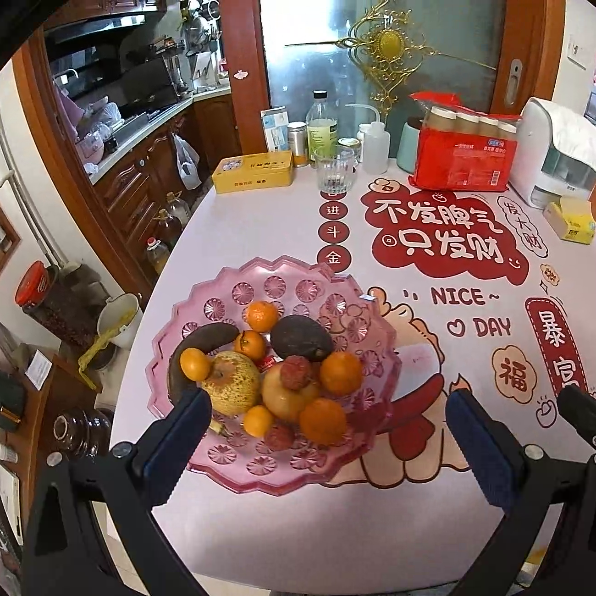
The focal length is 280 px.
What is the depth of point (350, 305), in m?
0.331
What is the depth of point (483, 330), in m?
0.367
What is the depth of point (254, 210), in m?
0.538
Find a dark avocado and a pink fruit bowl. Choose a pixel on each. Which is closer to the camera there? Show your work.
Dark avocado: at (295, 336), depth ≈ 30.2 cm
Pink fruit bowl: at (239, 462), depth ≈ 23.9 cm
Comparison: 23.9 < 30.2
Closer to the camera: pink fruit bowl
